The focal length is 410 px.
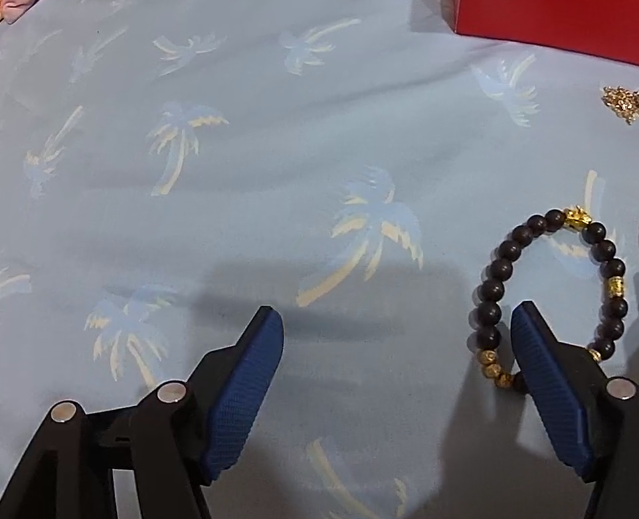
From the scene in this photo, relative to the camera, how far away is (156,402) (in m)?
0.08

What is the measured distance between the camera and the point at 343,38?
7.69 inches

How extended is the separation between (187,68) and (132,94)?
0.03 meters

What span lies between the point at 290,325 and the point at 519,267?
81 mm

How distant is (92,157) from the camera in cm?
17.8

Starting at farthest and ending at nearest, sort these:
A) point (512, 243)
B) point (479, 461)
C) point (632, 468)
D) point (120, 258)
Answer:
point (120, 258) → point (512, 243) → point (479, 461) → point (632, 468)

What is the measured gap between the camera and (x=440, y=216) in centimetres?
14.3

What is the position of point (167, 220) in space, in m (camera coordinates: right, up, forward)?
(-0.061, 0.014, 0.156)

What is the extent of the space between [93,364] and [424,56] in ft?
0.67

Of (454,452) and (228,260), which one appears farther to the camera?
(228,260)

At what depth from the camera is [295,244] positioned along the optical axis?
145mm

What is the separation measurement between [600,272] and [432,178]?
0.07m

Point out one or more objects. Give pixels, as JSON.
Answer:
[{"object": "black bead bracelet", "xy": [554, 294]}]

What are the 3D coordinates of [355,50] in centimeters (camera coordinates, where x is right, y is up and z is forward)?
(1.6, 10.6, 18.9)

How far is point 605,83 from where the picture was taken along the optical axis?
16.4cm

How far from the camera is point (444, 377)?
0.12 meters

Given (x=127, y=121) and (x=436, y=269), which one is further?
(x=127, y=121)

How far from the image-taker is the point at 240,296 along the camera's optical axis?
0.455 feet
